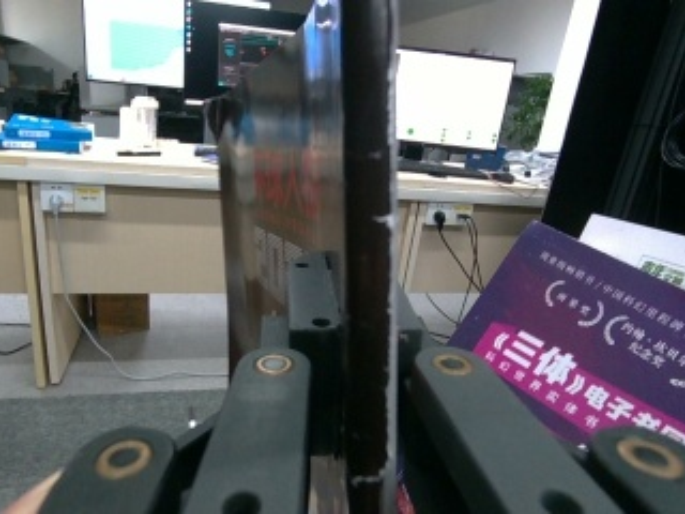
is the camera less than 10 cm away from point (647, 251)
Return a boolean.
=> false
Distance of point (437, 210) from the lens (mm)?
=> 1623 mm from the camera.
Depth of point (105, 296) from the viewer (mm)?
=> Its depth is about 1713 mm.
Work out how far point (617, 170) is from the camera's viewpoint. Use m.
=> 1.352 m or so.
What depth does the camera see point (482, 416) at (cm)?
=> Looks like 6.2 cm.
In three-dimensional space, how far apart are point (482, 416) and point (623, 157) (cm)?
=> About 150.2 cm apart.
